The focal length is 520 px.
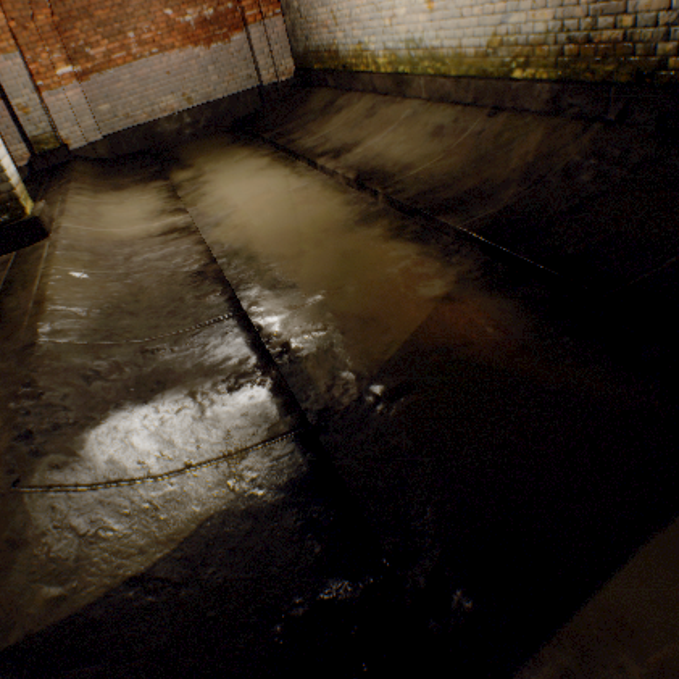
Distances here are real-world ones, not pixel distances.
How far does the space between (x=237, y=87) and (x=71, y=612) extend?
973 cm

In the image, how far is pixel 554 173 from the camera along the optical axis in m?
3.92

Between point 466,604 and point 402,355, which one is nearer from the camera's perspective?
point 466,604

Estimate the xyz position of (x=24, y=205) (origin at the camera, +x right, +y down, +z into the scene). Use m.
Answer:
(-3.04, -1.29, 4.54)

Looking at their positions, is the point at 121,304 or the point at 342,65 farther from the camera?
the point at 342,65

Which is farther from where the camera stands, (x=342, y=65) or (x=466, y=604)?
(x=342, y=65)

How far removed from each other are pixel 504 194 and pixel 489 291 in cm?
112

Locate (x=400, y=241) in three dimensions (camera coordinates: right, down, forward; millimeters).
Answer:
(464, -793, 4095)

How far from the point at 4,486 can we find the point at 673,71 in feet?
14.7

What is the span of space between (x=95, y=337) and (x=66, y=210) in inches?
119

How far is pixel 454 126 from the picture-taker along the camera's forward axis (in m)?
5.11

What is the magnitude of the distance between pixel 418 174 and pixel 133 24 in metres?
6.83

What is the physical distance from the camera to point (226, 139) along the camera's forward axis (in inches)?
348

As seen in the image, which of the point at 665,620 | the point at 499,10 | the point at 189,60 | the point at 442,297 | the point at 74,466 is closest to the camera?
the point at 665,620

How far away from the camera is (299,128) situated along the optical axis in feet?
24.7

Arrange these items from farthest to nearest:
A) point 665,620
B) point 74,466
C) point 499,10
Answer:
point 499,10, point 74,466, point 665,620

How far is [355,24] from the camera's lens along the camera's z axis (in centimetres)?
673

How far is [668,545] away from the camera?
6.30ft

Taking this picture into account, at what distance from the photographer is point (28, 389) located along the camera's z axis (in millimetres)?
2535

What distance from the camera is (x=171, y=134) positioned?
924 centimetres

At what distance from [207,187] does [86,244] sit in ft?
7.63

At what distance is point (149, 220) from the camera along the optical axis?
5.44 m

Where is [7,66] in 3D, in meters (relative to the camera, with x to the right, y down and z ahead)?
(-5.29, -4.34, 7.21)
